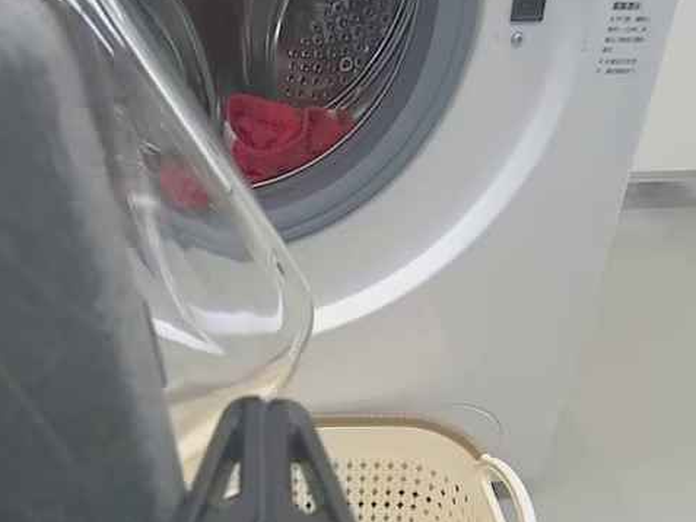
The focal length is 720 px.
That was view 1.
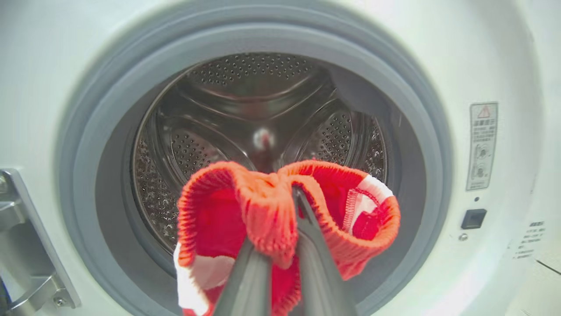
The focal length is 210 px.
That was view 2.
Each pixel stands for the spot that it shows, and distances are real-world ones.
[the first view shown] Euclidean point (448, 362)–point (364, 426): 3.5 inches
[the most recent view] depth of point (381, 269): 8.6 inches
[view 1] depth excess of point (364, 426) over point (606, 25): 4.7 inches
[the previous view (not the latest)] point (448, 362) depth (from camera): 24.0 inches
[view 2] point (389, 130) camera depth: 7.2 inches
